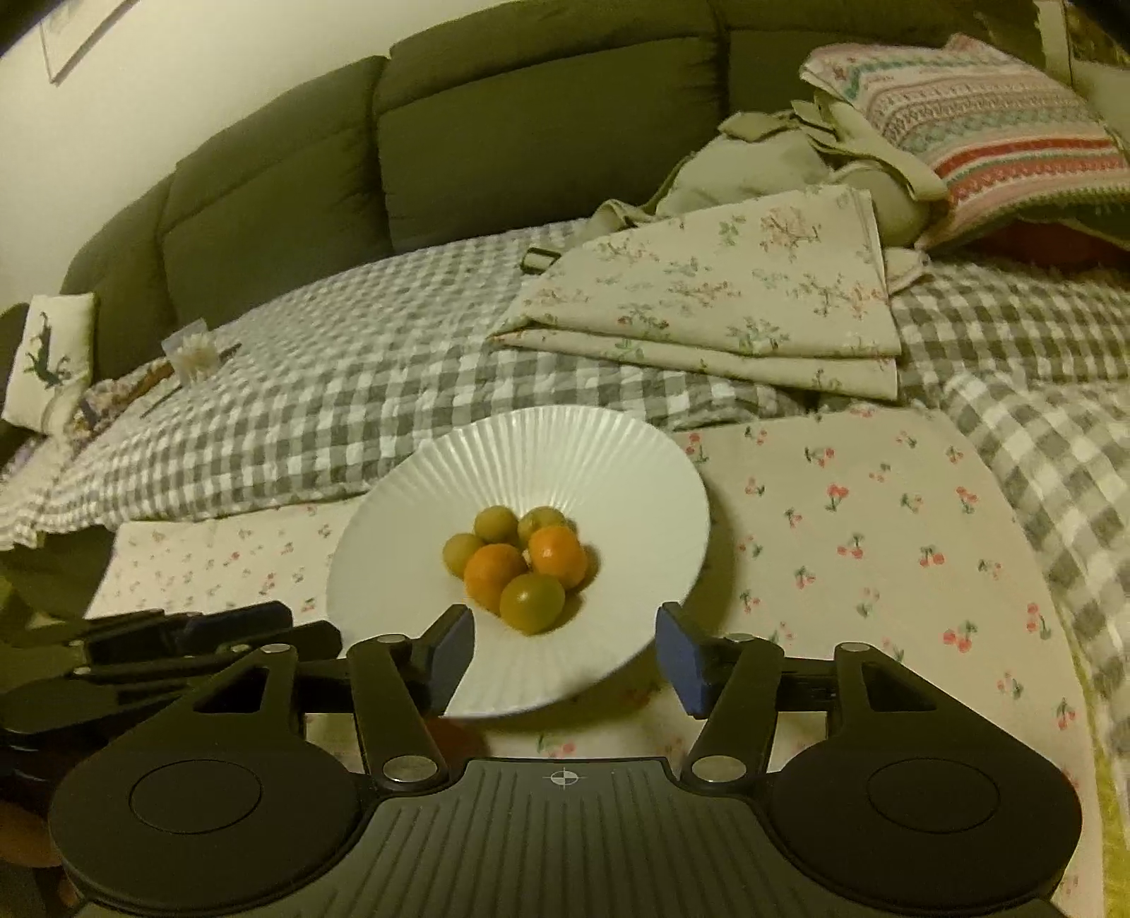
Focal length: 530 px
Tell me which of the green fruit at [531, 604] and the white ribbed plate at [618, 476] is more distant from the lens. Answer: The white ribbed plate
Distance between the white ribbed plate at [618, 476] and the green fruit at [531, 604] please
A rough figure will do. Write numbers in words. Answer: Four inches
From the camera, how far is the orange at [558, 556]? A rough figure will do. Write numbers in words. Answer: Ten inches
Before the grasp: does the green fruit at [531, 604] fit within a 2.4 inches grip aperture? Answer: Yes
